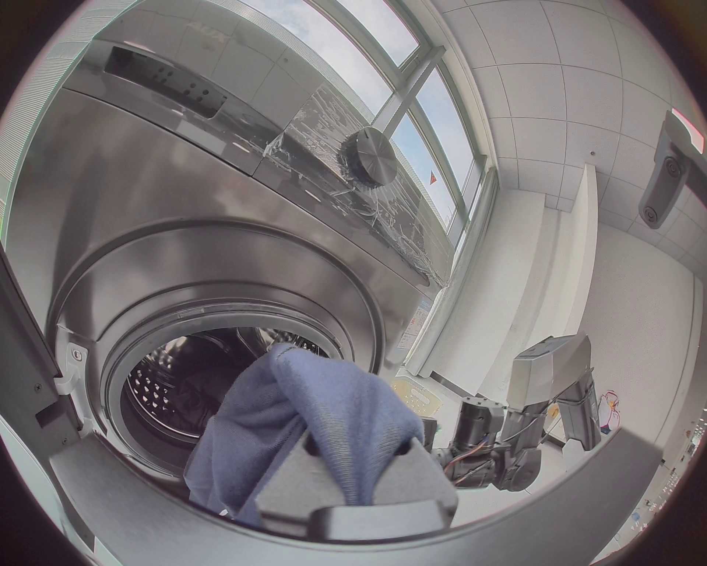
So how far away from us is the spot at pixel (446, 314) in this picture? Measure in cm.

About 199 centimetres.

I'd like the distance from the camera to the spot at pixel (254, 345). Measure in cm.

46 centimetres.

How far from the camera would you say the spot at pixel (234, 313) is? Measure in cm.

Looks like 14 centimetres.

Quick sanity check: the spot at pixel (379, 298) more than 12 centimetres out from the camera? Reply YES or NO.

YES

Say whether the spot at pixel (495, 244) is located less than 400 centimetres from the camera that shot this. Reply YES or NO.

YES

